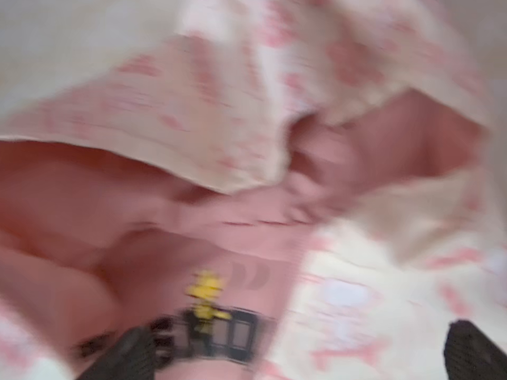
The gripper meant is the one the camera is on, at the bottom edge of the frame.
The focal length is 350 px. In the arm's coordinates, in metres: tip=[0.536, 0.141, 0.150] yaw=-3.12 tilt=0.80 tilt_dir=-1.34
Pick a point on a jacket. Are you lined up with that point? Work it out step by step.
Jacket: pixel (388, 337)
Spot straight below the gripper: (338, 317)
Error right in the picture ≈ 0.027 m
Error up in the picture ≈ -0.009 m
Picture right, in the arm's axes = (cos(yaw), sin(yaw)) = (cos(-3.12), sin(-3.12)) = (-1.000, -0.022)
Picture up, in the arm's axes = (-sin(yaw), cos(yaw)) = (0.022, -1.000)
Move = error right * picture right + error up * picture up = 0.027 * (-1.000, -0.022) + (-0.009) * (0.022, -1.000) = (-0.027, 0.008) m
Target = tip + move = (0.536, 0.141) + (-0.027, 0.008) = (0.509, 0.149) m
Length of the move = sqrt((-0.027)^2 + 0.008^2) = 0.028 m
Lined up (within 0.02 m)? 0.028 >= 0.02, so no
